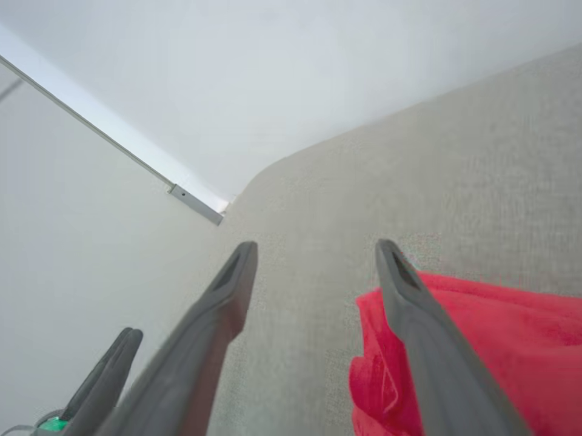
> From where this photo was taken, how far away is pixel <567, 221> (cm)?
Roughly 16.7 cm.
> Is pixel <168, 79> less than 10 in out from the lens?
No
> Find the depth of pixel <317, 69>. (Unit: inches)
It's about 21.9 in away.
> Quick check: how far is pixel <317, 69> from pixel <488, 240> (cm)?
Around 46.6 cm, point to point.
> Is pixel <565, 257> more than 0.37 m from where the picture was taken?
No
